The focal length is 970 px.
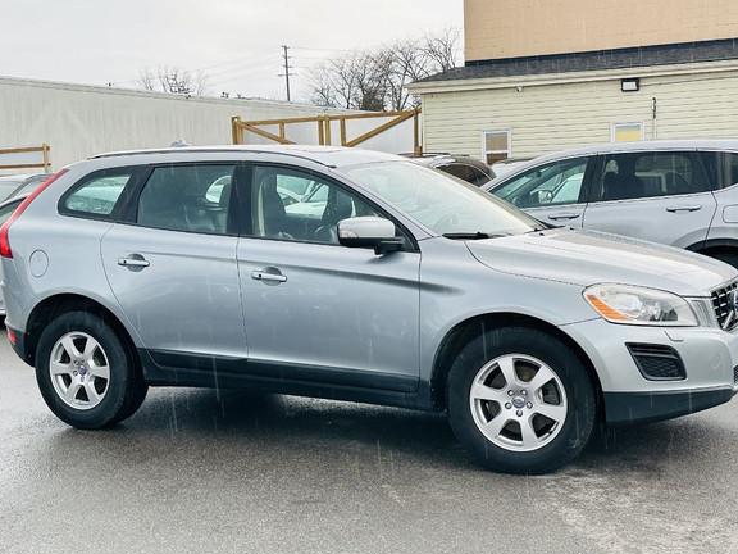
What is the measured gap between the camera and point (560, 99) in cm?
2220

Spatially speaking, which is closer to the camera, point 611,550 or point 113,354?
point 611,550

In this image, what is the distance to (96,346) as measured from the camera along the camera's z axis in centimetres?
601

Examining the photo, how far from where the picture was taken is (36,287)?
6.08 m

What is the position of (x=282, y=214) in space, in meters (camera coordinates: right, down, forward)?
(-0.50, -0.36, 5.64)

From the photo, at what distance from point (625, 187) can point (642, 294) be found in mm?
3912

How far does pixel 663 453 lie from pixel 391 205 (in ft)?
6.60

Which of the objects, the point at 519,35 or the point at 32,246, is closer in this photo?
the point at 32,246

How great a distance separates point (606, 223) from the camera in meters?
8.41

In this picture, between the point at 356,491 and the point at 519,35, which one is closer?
the point at 356,491

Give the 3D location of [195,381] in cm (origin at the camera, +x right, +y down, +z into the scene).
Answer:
(-103, 62, 577)

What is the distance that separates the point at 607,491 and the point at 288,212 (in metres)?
2.36

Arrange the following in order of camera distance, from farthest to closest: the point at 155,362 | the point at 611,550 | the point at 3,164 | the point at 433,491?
the point at 3,164
the point at 155,362
the point at 433,491
the point at 611,550

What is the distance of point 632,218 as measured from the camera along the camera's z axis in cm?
832

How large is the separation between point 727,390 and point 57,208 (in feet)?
13.6

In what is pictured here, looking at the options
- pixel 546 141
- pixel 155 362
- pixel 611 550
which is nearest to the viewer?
pixel 611 550

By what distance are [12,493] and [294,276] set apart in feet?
6.05

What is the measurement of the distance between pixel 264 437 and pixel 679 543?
2.68 meters

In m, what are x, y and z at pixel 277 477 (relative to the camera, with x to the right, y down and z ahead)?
(-0.48, 1.05, 5.08)

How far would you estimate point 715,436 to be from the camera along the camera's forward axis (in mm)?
5559

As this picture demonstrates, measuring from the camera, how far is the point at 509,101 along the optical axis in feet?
74.3

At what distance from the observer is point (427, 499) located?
15.3 ft

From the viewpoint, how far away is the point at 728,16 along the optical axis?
78.0ft
